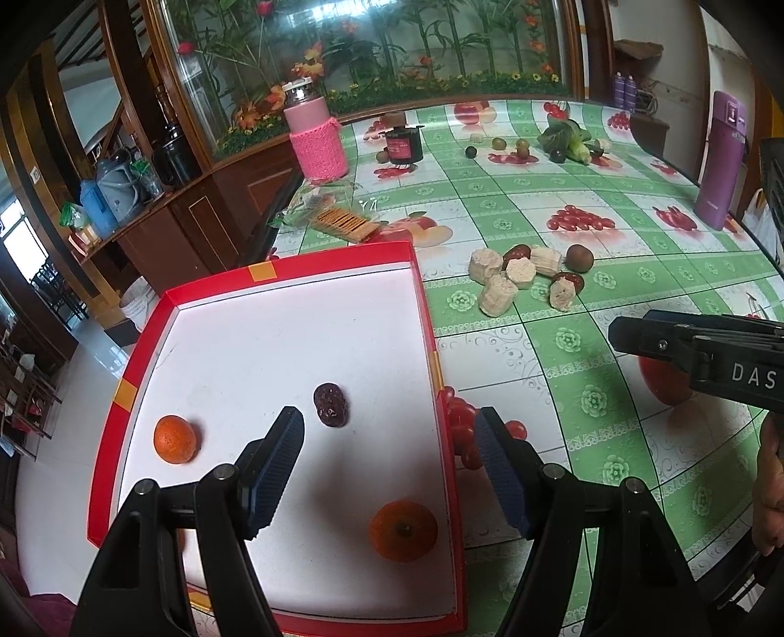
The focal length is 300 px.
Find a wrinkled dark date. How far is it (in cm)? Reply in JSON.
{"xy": [328, 397], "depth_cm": 16.7}
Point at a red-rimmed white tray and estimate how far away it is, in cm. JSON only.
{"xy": [230, 348], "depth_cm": 22.5}
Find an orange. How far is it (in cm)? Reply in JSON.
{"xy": [404, 529], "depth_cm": 10.9}
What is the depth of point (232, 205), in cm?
119.9
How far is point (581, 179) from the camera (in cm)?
33.4
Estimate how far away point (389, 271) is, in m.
0.255
